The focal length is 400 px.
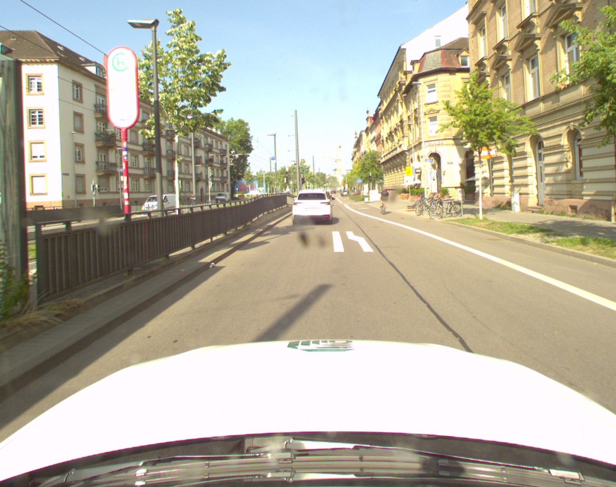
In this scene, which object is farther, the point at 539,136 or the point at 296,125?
the point at 296,125

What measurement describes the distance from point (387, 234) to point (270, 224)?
526 centimetres

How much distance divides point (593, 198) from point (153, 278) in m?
15.5

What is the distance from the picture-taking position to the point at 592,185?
14.5 m

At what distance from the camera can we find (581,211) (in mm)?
15192

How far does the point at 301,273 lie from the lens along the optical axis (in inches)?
291

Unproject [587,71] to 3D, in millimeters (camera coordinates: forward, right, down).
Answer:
(7199, 5385, -3247)

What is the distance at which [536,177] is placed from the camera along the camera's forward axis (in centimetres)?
1903

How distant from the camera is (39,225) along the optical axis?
4346 millimetres

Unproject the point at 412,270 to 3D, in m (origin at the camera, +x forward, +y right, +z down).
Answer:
(7.65, 2.00, 0.47)

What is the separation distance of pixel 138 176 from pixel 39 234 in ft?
174

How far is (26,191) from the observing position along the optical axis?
4292mm

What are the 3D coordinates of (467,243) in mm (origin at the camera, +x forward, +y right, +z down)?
(11367, 4563, -13)

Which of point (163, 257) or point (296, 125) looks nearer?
point (163, 257)

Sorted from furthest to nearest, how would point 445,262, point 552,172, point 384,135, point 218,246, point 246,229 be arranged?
point 384,135, point 552,172, point 246,229, point 218,246, point 445,262

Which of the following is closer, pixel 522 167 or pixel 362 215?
pixel 522 167

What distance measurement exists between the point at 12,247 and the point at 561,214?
1841 centimetres

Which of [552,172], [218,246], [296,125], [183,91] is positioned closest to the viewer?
[183,91]

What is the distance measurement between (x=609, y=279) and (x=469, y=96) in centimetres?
1228

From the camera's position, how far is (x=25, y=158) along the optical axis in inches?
166

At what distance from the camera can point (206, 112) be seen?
9659 mm

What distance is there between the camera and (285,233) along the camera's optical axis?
14.3m

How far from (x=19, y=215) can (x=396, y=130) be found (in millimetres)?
57770
